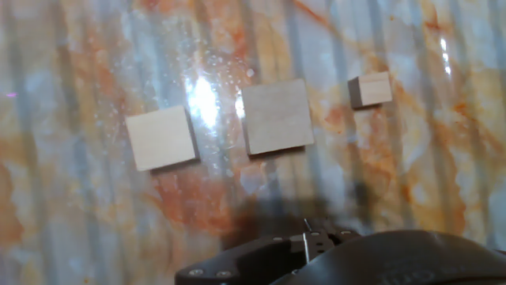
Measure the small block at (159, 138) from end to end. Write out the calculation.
Actual size ~ 5.2 cm
Opposite edges: (131, 145), (191, 131)
Size in pixels = sqrt((191 - 131)**2 + (145 - 131)**2) = 62 px
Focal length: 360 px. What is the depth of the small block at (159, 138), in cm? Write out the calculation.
Depth = focal length * actual size / size in pixels = 360 * 5.2 / 62 = 30.2 cm
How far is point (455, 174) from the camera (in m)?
0.388
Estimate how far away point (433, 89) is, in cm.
38.6
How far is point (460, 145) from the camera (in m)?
0.389
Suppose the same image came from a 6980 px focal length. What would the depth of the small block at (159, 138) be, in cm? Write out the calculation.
Depth = focal length * actual size / size in pixels = 6980 * 5.2 / 62 = 585.4 cm
